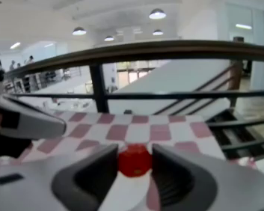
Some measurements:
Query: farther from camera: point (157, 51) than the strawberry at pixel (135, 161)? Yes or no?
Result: yes
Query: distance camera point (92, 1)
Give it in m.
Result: The camera is 3.163 m from point (92, 1).
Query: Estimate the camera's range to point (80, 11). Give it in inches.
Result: Point (80, 11) sits about 147.2 in away.
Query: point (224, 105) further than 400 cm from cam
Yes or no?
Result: no
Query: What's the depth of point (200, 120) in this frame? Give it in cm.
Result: 36.5 cm or so.
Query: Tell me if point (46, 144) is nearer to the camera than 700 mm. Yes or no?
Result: yes
